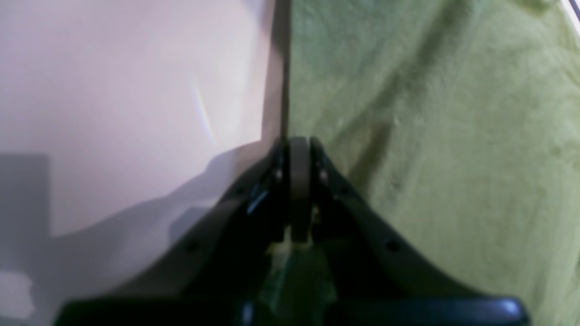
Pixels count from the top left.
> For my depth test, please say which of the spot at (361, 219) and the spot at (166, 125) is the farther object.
the spot at (166, 125)
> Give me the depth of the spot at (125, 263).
3.8 inches
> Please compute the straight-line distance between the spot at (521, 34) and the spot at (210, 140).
10.6 inches
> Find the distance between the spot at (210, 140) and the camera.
4.2 inches
